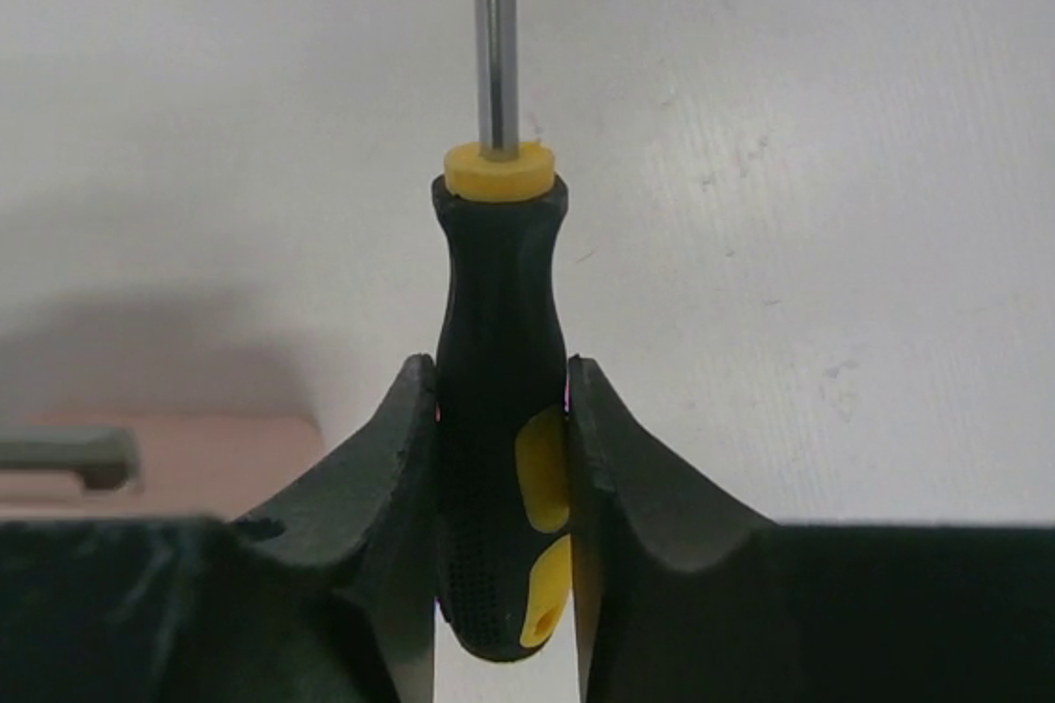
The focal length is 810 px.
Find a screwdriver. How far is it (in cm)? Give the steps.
Location: (502, 551)
Opposite edges: (446, 238), (556, 237)
Span in pixels = sqrt((556 - 446)^2 + (238 - 237)^2) = 110 px
Physical span: about 1.8 cm
Distance from the camera = focal length * physical span / span in pixels = 810 * 1.8 / 110 = 13.3 cm
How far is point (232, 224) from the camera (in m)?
0.39
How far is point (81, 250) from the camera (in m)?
0.40
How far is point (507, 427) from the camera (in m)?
0.13
